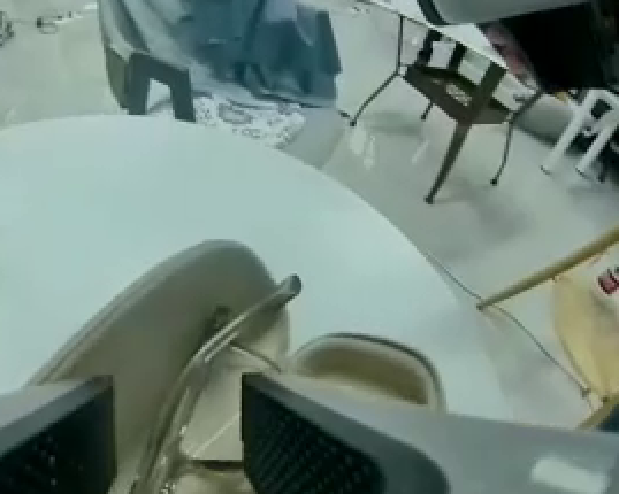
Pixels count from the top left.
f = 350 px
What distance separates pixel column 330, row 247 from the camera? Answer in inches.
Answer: about 9.2 inches
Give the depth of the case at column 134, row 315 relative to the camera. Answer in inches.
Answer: about 4.1 inches
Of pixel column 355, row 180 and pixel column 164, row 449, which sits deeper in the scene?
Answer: pixel column 355, row 180
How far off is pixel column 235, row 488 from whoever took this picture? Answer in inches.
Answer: about 5.1 inches
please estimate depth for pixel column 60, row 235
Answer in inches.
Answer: about 6.8 inches
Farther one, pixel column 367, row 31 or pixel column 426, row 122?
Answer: pixel column 367, row 31
